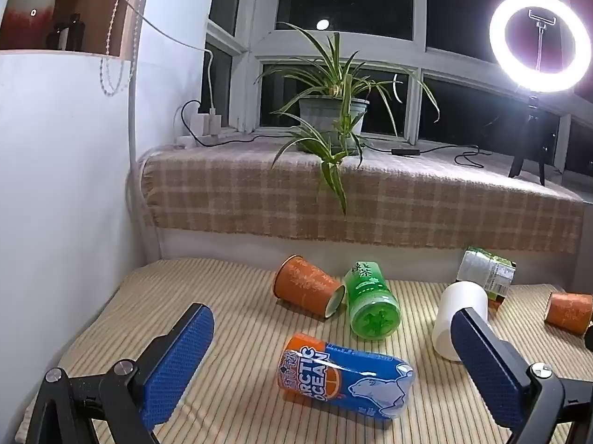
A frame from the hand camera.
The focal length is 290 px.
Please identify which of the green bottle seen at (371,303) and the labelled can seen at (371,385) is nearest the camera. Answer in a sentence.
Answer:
Looking at the green bottle seen at (371,303) and the labelled can seen at (371,385), what sits nearer the lens is the labelled can.
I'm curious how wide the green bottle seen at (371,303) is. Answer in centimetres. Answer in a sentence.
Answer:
The green bottle seen at (371,303) is roughly 5.9 centimetres across.
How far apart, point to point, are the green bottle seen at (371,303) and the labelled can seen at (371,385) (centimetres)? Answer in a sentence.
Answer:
The estimated distance from the labelled can seen at (371,385) to the green bottle seen at (371,303) is 12.1 centimetres.
